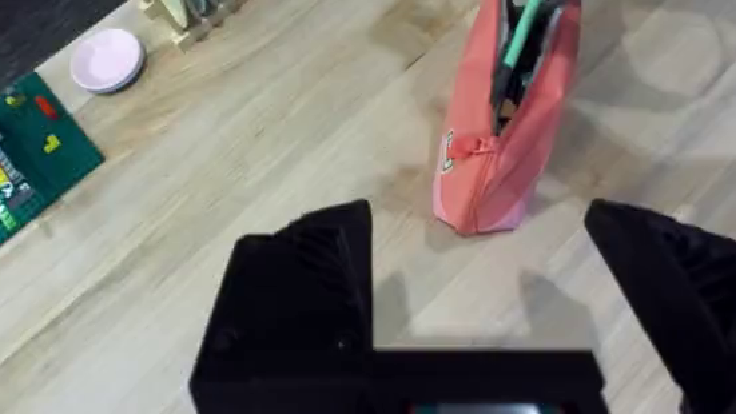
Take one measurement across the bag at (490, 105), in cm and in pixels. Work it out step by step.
True size ≈ 8.7 cm
Endpoints: (453, 95), (556, 125)
Size in pixels = sqrt((556 - 453)^2 + (125 - 95)^2) = 107 px
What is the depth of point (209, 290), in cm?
44.1
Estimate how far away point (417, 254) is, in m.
0.431
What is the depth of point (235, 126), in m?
0.501
